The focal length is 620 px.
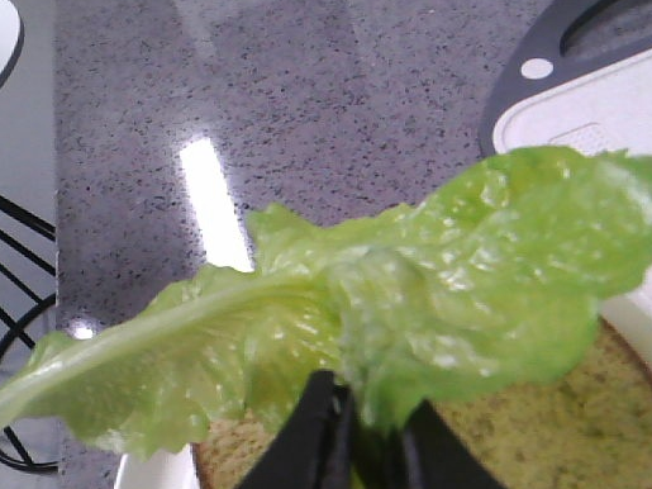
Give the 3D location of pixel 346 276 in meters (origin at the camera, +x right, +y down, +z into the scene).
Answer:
(0.004, 0.006, 0.116)

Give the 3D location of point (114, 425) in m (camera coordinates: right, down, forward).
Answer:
(-0.047, 0.040, 0.141)

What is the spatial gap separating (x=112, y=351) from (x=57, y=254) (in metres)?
0.199

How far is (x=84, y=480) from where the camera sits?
0.771 ft

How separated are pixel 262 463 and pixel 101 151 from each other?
31.8cm

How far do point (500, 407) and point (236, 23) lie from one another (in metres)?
0.331

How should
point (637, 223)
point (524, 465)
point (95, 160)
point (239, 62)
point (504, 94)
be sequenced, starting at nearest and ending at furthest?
point (637, 223), point (524, 465), point (504, 94), point (95, 160), point (239, 62)

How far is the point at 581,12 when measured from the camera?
31.9 centimetres

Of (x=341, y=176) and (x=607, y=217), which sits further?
(x=341, y=176)

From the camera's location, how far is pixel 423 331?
0.339 ft

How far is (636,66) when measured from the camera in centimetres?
29.3

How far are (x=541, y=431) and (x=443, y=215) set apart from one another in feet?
0.304

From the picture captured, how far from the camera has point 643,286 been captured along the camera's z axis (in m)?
0.218

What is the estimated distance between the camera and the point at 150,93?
1.295 feet

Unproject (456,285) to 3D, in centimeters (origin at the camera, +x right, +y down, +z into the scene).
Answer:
(2.3, 0.7, 10.8)

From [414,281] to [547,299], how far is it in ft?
0.073

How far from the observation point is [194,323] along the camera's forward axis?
0.137 meters

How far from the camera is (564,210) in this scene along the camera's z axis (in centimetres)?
10.7

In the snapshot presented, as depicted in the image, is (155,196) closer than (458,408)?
No

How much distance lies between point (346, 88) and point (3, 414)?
0.259 meters

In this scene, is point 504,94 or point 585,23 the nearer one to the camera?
point 504,94

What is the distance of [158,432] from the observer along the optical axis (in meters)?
0.140

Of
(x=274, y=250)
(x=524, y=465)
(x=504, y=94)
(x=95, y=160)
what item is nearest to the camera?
(x=274, y=250)
